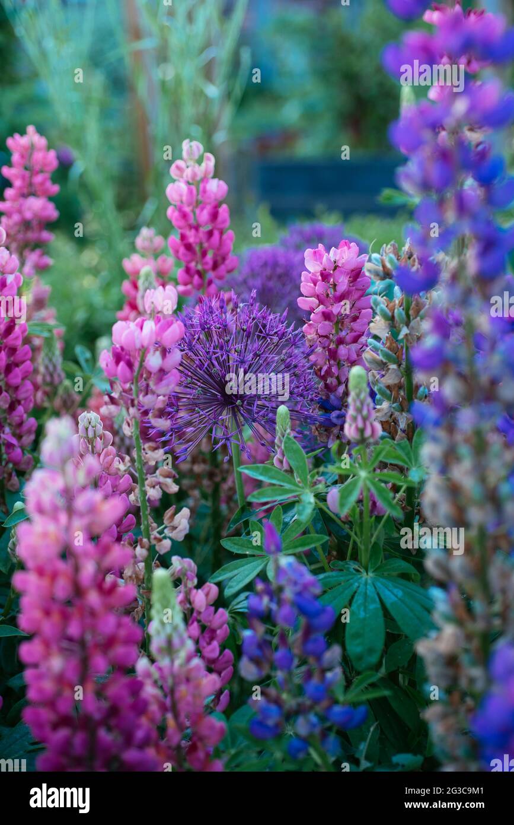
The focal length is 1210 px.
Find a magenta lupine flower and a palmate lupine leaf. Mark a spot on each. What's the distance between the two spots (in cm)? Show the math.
Magenta lupine flower: at (77, 620), depth: about 73.5 cm
Palmate lupine leaf: at (374, 604), depth: about 89.6 cm
Offset in the image plane: about 19.7 cm
Depth offset = 89.6 - 73.5 = 16.1 cm
Total distance = sqrt(offset in the image plane^2 + depth offset^2) = sqrt(19.7^2 + 16.1^2) = 25.4 cm
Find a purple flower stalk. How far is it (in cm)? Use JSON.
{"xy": [291, 654], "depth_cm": 81.2}
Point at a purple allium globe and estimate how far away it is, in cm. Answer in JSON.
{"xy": [237, 375], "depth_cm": 104.8}
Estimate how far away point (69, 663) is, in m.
0.741
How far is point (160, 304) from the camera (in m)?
0.980
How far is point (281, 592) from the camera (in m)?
0.798
